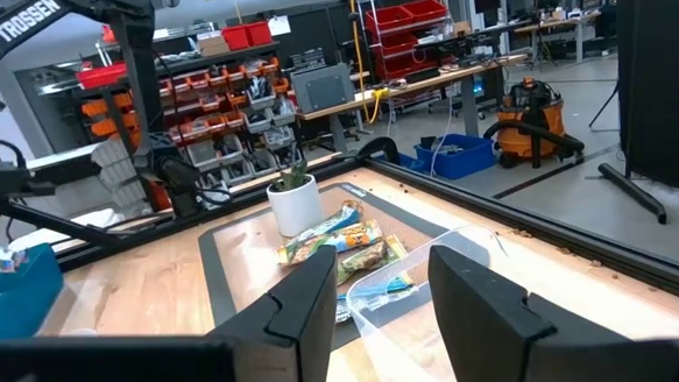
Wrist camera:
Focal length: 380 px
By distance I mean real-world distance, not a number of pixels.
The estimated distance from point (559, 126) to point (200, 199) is 2.73 m.
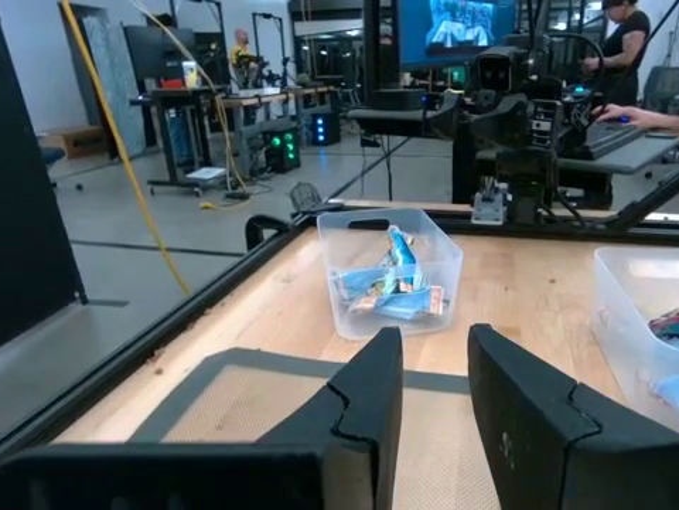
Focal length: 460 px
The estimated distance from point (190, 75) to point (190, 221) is 1.40 m.
